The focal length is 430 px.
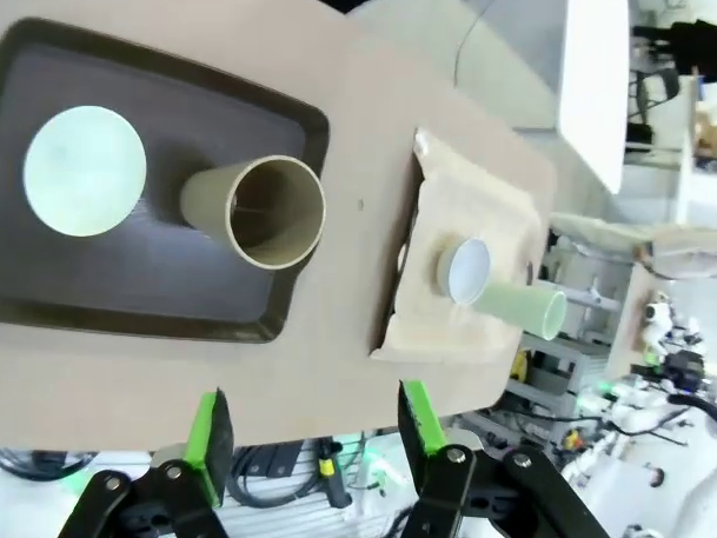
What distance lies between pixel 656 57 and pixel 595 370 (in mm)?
3449

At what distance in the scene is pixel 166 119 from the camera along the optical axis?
0.394m

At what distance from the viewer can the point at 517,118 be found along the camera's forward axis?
2.316 meters

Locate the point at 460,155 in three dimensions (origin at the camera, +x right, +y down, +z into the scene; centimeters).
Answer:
(17.5, -19.3, 70.0)

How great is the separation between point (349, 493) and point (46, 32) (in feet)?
3.152

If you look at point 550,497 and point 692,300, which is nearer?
point 550,497

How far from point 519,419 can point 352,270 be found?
6.655 ft

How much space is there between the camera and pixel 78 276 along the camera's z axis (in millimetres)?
366

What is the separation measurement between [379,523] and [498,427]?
141.6 centimetres

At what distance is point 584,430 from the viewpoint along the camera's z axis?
209.5cm

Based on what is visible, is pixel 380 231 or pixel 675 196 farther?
pixel 675 196

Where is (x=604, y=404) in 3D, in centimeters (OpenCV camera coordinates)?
(136.2, 74.0, 200.9)

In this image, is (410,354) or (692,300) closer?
(410,354)

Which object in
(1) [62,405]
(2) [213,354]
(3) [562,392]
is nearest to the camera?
(1) [62,405]

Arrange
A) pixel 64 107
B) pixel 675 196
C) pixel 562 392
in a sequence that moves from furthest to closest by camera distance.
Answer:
pixel 675 196 > pixel 562 392 > pixel 64 107

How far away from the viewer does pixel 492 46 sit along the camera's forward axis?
206.4 cm

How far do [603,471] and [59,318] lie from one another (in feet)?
8.948

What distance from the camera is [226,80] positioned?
40.8cm

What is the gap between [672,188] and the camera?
9.374ft

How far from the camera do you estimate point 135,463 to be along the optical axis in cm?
57.4

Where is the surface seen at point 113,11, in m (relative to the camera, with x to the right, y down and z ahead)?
(-0.248, -0.266, 0.330)

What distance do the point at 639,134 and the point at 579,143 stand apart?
2.929 m

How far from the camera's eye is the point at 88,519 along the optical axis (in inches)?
2.87
